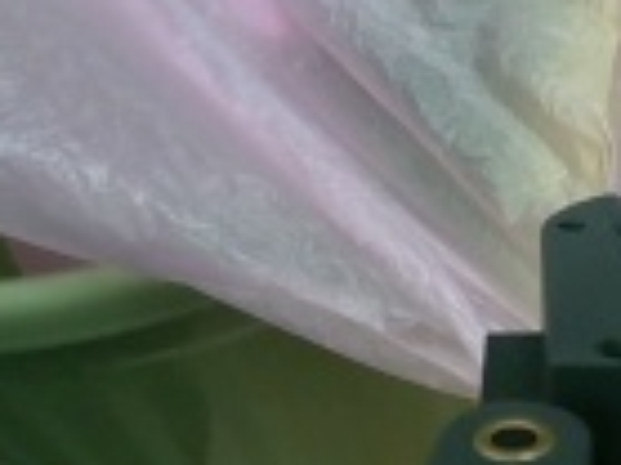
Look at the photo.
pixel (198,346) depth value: 21.2 centimetres
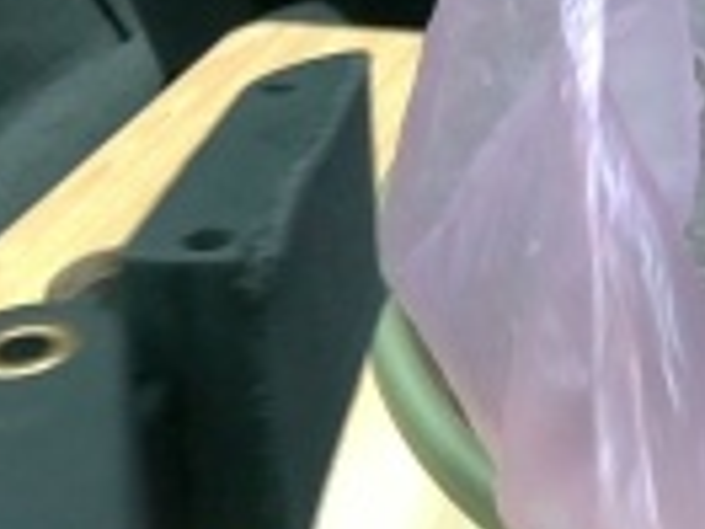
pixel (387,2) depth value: 168.2 centimetres
